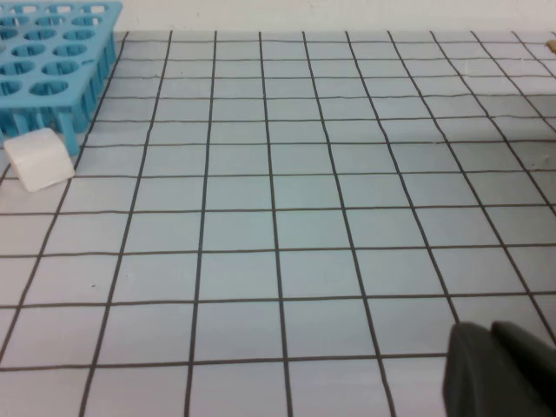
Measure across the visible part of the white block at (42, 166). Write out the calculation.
Physical span ≈ 4.0 cm
Edge pixels: (28, 132), (50, 185)
Span in the image = sqrt((50 - 28)^2 + (185 - 132)^2) = 57 px
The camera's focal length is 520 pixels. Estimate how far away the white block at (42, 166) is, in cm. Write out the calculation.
Depth = focal length * physical span / span in the image = 520 * 4.0 / 57 = 36.5 cm
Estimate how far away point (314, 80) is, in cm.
51.4
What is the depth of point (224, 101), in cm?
47.8
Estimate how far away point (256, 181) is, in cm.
39.1
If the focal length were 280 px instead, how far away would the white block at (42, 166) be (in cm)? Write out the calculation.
Depth = focal length * physical span / span in the image = 280 * 4.0 / 57 = 19.6 cm
